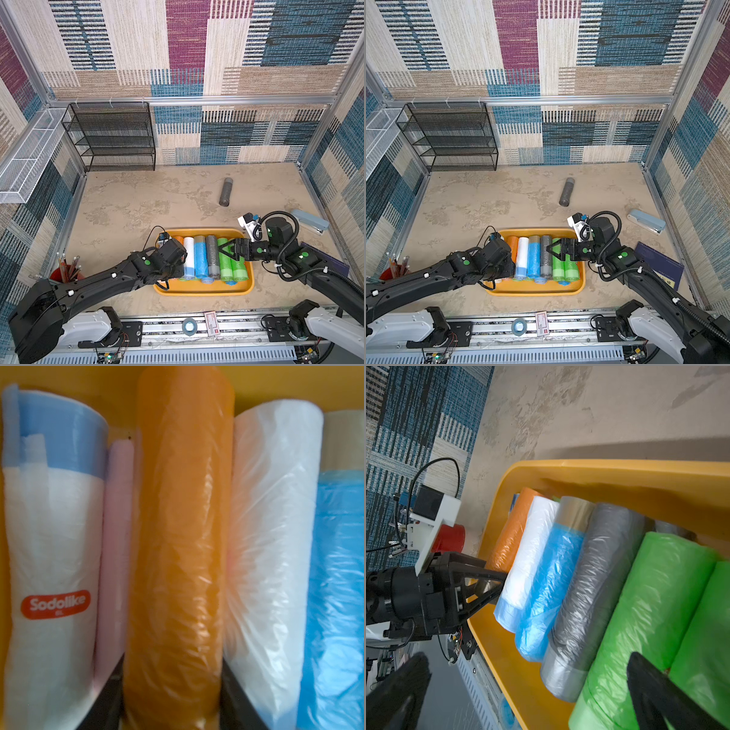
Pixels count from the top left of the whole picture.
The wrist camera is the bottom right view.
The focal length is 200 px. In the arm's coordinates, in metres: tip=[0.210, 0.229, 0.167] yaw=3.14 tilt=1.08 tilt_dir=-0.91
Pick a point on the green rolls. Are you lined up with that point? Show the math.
Green rolls: pixel (680, 618)
Spot straight below the gripper: (609, 648)
Error right in the picture ~ 0.044 m
Error up in the picture ~ 0.019 m
Picture right, in the arm's axes = (cos(yaw), sin(yaw)) = (cos(3.14), sin(3.14)) = (-1.000, 0.002)
Picture up, in the arm's axes = (-sin(yaw), cos(yaw)) = (-0.002, -1.000)
Move = error right * picture right + error up * picture up = 0.044 * (-1.000, 0.002) + 0.019 * (-0.002, -1.000) = (-0.044, -0.019) m
Target = tip + move = (0.210, 0.229) + (-0.044, -0.019) = (0.166, 0.210) m
Length of the move = sqrt((-0.044)**2 + (-0.019)**2) = 0.048 m
Lined up (within 0.02 m)? 0.048 >= 0.02, so no
